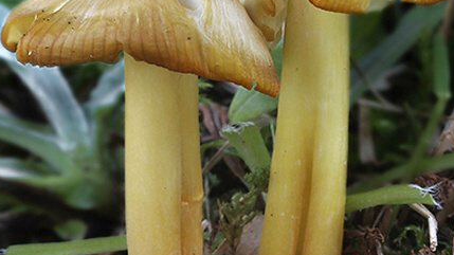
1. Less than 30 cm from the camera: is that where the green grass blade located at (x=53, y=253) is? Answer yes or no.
yes
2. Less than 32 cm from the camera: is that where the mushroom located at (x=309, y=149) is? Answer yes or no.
yes
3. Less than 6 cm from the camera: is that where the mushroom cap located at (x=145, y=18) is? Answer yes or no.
no
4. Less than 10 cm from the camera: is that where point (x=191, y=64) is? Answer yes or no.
no
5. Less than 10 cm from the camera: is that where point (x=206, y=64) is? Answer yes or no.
no
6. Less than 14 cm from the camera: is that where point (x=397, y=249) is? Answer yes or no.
no
